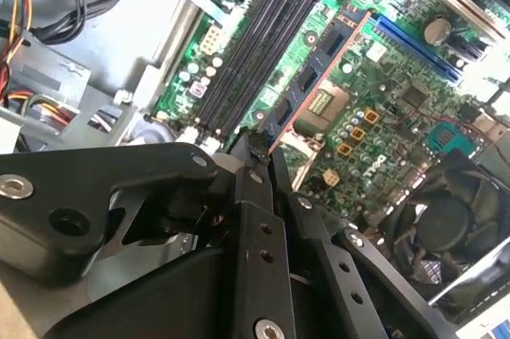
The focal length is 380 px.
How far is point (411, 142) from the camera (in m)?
0.344
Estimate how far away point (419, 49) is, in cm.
29.4
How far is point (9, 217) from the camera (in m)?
0.064
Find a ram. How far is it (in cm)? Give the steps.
Position in the image: (316, 64)
Opposite edges: (268, 136), (358, 9)
Apparent size = √((358 − 268)² + (136 − 9)²) = 156 px
Actual size ≈ 6.1 cm
Depth = focal length × actual size / apparent size = 380 × 6.1 / 156 = 14.9 cm
